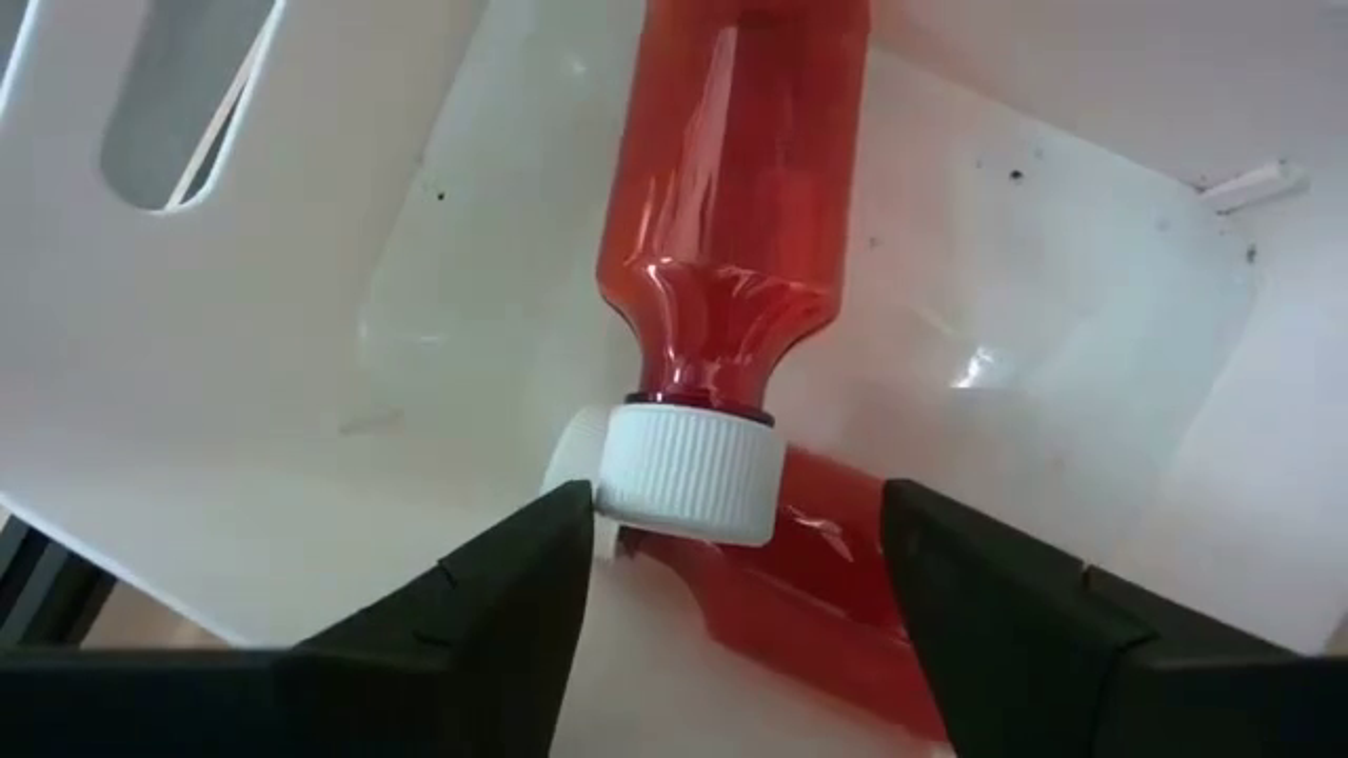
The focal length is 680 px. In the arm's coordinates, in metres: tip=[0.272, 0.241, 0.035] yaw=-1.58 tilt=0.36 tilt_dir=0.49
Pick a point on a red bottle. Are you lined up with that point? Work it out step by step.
Red bottle: at (725, 190)
Spot straight below the gripper: (742, 504)
Gap right in the image: about -0.002 m
Gap up in the image: about 0.051 m
Image right, in the arm's axes = (cos(yaw), sin(yaw)) = (cos(-1.58), sin(-1.58)) = (-0.009, -1.000)
Image up, in the arm's axes = (-sin(yaw), cos(yaw)) = (1.000, -0.009)
Move = gap right * image right + gap up * image up = -0.002 * (-0.009, -1.000) + 0.051 * (1.000, -0.009) = (0.051, 0.002) m
New position = tip + move = (0.272, 0.241) + (0.051, 0.002) = (0.323, 0.243) m
Length of the move = sqrt(0.051^2 + 0.002^2) = 0.051 m
Lined up (within 0.02 m)? 0.051 >= 0.02, so no
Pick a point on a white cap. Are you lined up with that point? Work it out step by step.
White cap: at (685, 464)
Spot straight below the gripper: (742, 504)
Gap right in the image: about -0.008 m
Gap up in the image: about 0.007 m
Image right, in the arm's axes = (cos(yaw), sin(yaw)) = (cos(-1.58), sin(-1.58)) = (-0.009, -1.000)
Image up, in the arm's axes = (-sin(yaw), cos(yaw)) = (1.000, -0.009)
Move = gap right * image right + gap up * image up = -0.008 * (-0.009, -1.000) + 0.007 * (1.000, -0.009) = (0.007, 0.008) m
New position = tip + move = (0.272, 0.241) + (0.007, 0.008) = (0.279, 0.249) m
Length of the move = sqrt(0.007^2 + 0.008^2) = 0.011 m
Lined up (within 0.02 m)? 0.011 < 0.02, so yes
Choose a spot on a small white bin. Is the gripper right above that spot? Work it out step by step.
Small white bin: at (1054, 316)
Spot straight below the gripper: (742, 504)
Gap right in the image: about 0.062 m
Gap up in the image: about 0.032 m
Image right, in the arm's axes = (cos(yaw), sin(yaw)) = (cos(-1.58), sin(-1.58)) = (-0.009, -1.000)
Image up, in the arm's axes = (-sin(yaw), cos(yaw)) = (1.000, -0.009)
Move = gap right * image right + gap up * image up = 0.062 * (-0.009, -1.000) + 0.032 * (1.000, -0.009) = (0.031, -0.062) m
New position = tip + move = (0.272, 0.241) + (0.031, -0.062) = (0.303, 0.179) m
Length of the move = sqrt(0.031^2 + (-0.062)^2) = 0.069 m
Lined up (within 0.02 m)? 0.069 >= 0.02, so no
